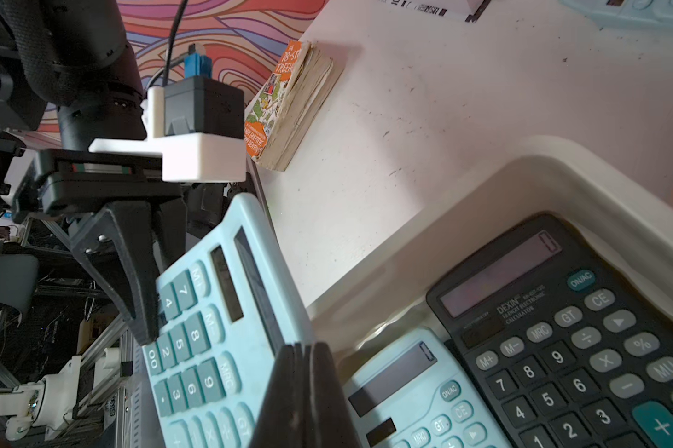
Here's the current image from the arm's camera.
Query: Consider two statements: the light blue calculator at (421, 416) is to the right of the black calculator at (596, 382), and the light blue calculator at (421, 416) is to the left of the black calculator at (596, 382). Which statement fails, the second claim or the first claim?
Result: The first claim.
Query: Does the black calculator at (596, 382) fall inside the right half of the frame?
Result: Yes.
